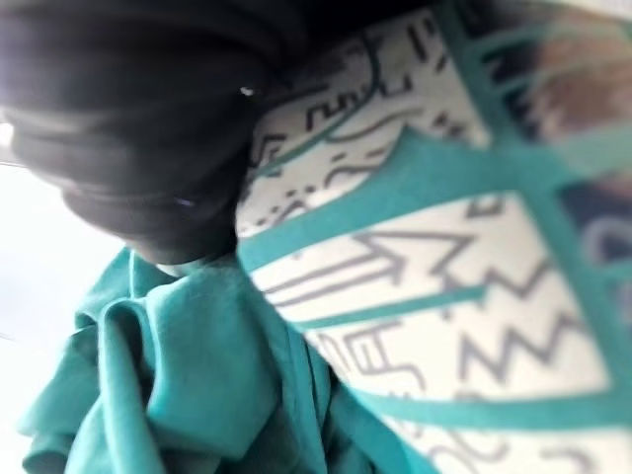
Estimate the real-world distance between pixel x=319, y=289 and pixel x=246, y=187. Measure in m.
0.029 meters
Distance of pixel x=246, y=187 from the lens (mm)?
71 millimeters
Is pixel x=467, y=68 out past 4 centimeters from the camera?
yep
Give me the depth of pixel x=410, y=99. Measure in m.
0.058 meters
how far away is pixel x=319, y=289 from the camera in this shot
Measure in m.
0.062 meters
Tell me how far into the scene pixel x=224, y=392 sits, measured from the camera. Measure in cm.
7.3 centimeters
